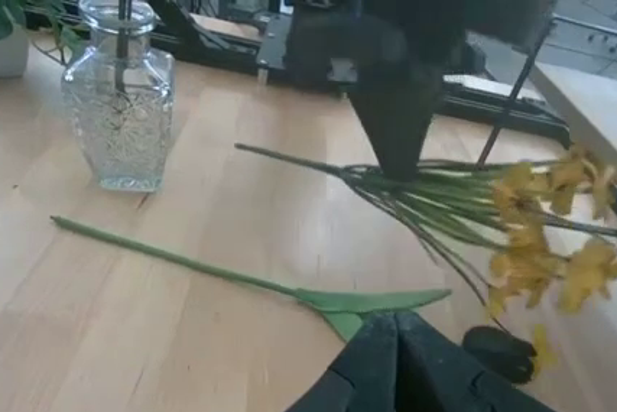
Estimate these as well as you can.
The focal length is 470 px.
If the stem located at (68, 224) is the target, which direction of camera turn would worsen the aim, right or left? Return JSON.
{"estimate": "right"}

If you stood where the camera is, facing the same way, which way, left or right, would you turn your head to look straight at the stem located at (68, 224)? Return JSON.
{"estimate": "left"}

